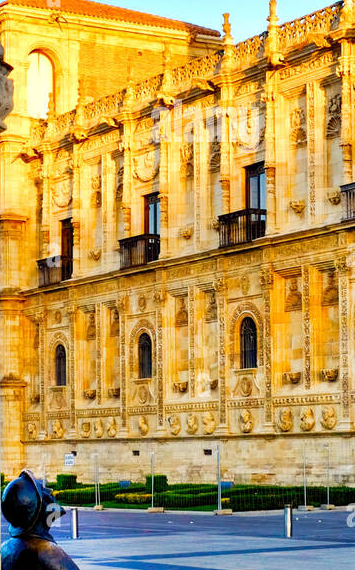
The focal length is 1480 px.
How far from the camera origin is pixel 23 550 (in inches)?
296

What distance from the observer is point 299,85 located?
42222mm

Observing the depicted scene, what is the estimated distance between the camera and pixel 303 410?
41.0m

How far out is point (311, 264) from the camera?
41263 mm

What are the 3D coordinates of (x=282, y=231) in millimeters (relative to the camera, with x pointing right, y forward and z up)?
(3042, 42738, 1549)

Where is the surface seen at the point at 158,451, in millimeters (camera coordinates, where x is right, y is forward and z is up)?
(-610, 48378, -5370)

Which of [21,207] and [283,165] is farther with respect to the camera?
[21,207]

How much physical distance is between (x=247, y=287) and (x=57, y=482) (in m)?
9.08

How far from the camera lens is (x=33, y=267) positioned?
57947 mm

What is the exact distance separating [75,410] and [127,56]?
52.3 ft

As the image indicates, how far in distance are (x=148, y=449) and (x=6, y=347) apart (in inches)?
397

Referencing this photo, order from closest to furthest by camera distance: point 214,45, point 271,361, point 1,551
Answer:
point 1,551 → point 271,361 → point 214,45

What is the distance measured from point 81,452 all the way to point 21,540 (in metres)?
46.3

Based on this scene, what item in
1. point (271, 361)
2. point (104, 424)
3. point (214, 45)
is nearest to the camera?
point (271, 361)

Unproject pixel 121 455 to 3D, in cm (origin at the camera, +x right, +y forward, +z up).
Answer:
(-190, 5078, -577)

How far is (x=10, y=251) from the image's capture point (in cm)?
5801

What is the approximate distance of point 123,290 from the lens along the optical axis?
51.4m

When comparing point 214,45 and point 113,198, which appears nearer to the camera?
point 113,198

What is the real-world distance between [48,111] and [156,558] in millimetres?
39555

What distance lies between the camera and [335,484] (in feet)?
128

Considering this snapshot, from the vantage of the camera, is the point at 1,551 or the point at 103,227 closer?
the point at 1,551

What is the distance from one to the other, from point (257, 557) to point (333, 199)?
67.9 feet

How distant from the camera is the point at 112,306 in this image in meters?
52.3
